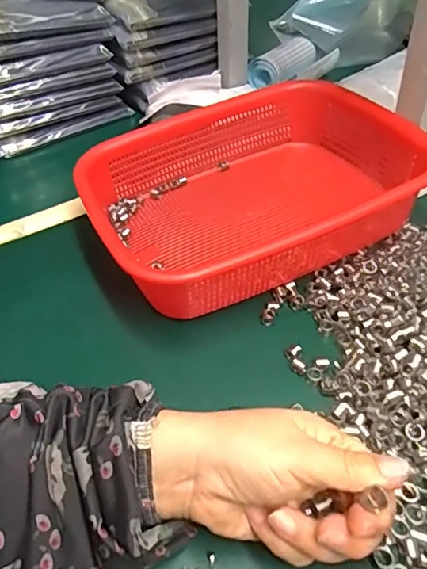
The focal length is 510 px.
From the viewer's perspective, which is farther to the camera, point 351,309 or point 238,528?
point 351,309

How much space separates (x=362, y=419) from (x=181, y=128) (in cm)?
30.9

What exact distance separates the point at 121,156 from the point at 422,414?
1.075 ft

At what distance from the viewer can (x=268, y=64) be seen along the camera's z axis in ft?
2.282

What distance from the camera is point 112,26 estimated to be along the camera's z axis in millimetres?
607

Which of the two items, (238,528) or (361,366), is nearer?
(238,528)

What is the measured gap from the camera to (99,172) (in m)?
0.477

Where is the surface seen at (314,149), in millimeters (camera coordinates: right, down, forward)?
(107, -154, 560)

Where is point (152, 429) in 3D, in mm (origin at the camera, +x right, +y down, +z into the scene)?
(-35, 73, 283)

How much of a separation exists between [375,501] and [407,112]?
341mm

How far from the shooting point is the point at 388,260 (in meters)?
0.438

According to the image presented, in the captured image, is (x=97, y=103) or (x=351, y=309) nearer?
(x=351, y=309)

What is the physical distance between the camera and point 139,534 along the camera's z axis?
270 millimetres

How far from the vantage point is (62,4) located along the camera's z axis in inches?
23.76

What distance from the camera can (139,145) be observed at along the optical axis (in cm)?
49.2

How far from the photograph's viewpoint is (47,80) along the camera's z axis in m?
0.593

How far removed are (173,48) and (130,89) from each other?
3.18 inches

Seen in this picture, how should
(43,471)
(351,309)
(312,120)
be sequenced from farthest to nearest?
(312,120) → (351,309) → (43,471)

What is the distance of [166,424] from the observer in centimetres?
28.5

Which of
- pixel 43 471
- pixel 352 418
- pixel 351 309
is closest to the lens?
pixel 43 471

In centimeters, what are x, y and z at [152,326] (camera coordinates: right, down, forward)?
(-5.4, 2.9, 42.8)

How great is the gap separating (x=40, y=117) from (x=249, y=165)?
0.286 metres

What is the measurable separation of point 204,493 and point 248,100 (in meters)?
0.388
